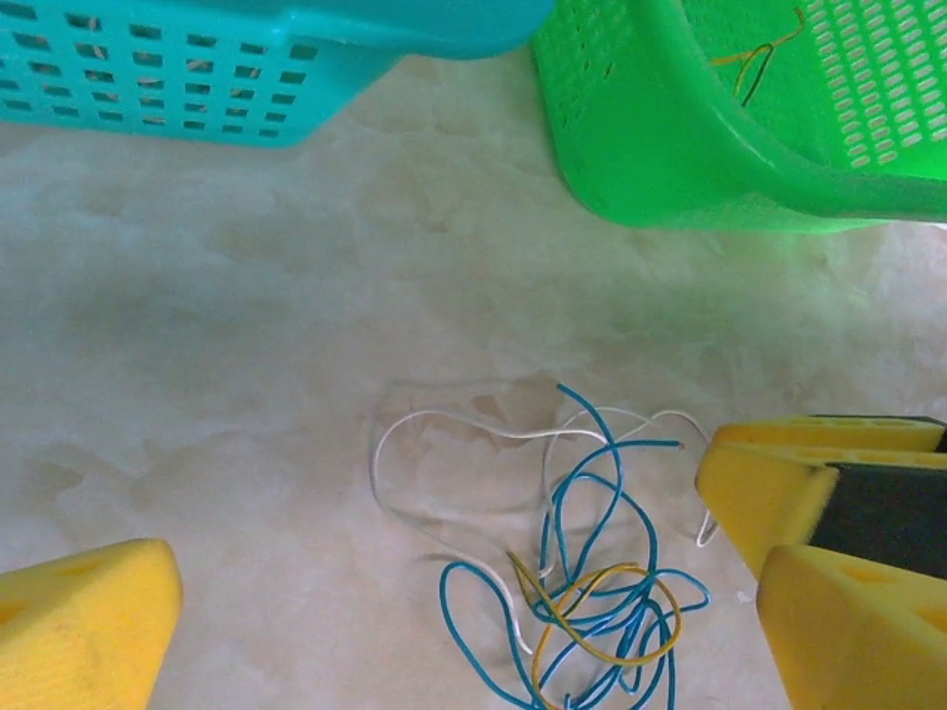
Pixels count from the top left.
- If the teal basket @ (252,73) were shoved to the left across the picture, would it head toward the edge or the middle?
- The edge
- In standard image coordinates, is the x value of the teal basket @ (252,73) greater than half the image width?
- No
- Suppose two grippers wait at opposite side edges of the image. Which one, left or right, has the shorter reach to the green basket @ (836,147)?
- Right
